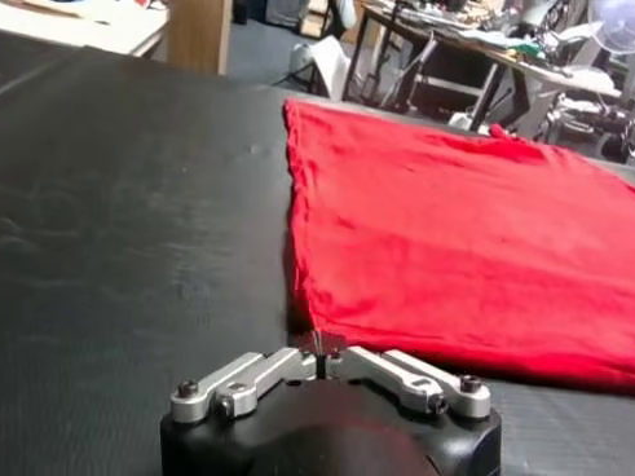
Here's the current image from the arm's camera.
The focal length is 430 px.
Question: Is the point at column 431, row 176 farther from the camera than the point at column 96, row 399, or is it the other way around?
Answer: The point at column 431, row 176

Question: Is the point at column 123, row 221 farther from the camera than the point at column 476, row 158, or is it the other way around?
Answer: The point at column 476, row 158

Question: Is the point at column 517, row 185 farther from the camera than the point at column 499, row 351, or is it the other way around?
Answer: The point at column 517, row 185

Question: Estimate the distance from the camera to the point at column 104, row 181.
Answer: Approximately 30.0 centimeters

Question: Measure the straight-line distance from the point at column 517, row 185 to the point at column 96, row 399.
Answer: Approximately 47.9 centimeters

